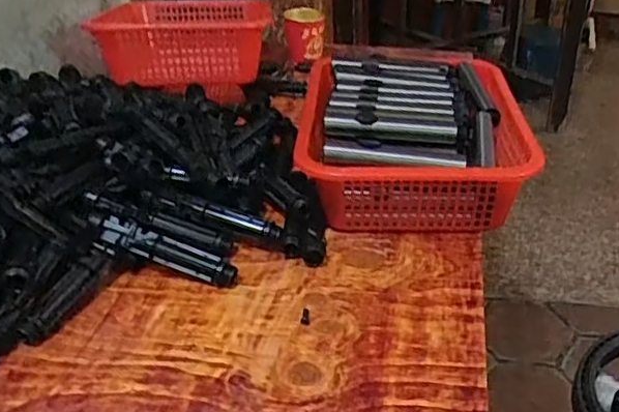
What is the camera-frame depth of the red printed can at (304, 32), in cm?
105.9
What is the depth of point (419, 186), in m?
0.691
